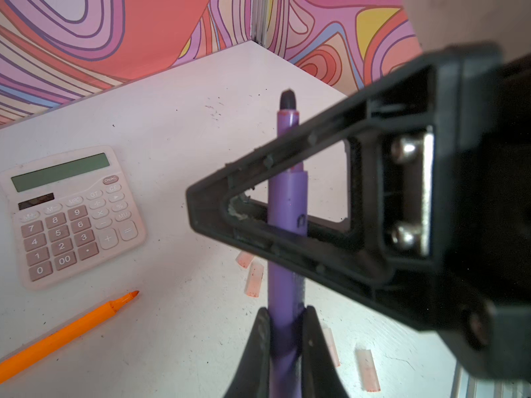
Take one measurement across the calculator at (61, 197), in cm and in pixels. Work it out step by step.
Real span ~ 14.9 cm
Edge pixels: (46, 157), (88, 268)
Apparent span = sqrt((88 - 46)**2 + (268 - 157)**2) = 119 px
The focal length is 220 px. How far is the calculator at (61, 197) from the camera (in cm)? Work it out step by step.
Depth = focal length * real span / apparent span = 220 * 14.9 / 119 = 27.5 cm
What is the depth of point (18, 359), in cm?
20.5
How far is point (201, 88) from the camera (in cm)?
49.6
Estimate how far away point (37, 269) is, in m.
0.242
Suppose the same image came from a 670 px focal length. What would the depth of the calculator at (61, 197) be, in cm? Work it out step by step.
Depth = focal length * real span / apparent span = 670 * 14.9 / 119 = 83.9 cm
